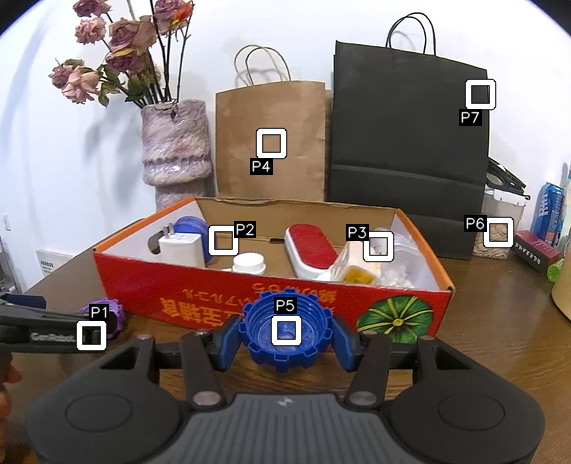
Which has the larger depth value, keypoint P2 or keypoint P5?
Keypoint P2
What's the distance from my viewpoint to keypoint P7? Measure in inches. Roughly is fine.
10in
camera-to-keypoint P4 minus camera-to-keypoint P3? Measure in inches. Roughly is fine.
6in
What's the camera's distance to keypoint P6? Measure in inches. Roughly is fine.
14in
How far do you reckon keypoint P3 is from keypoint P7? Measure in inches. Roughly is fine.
12in
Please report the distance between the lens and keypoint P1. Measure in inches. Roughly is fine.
5in
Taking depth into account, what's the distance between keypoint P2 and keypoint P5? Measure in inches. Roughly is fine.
12in
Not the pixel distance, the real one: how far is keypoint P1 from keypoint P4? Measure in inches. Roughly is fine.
15in
